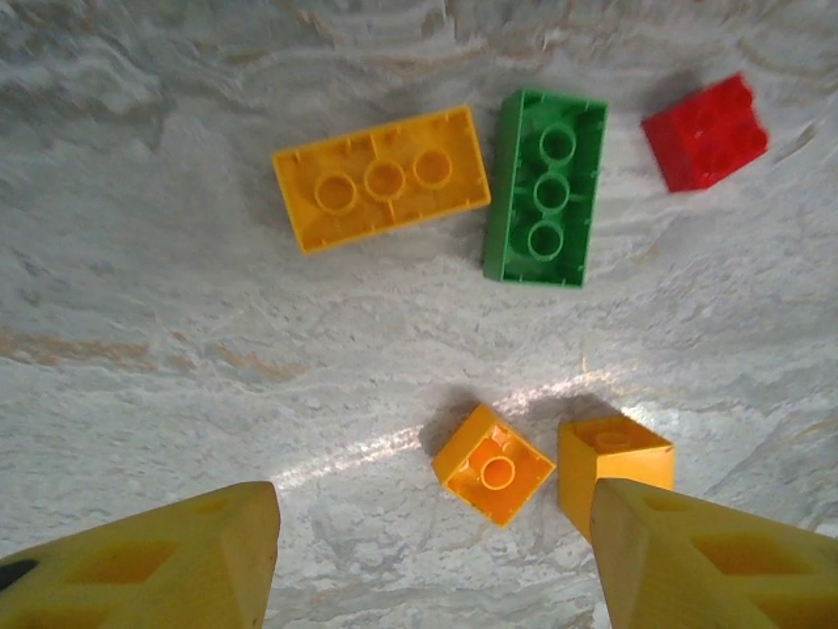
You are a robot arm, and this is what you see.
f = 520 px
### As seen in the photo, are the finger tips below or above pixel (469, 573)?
above

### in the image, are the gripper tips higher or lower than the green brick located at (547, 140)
lower

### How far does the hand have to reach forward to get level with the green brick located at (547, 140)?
11.8 cm

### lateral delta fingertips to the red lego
10.1 cm right

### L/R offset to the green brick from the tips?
4.0 cm right

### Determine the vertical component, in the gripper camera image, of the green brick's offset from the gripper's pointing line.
5.0 cm up

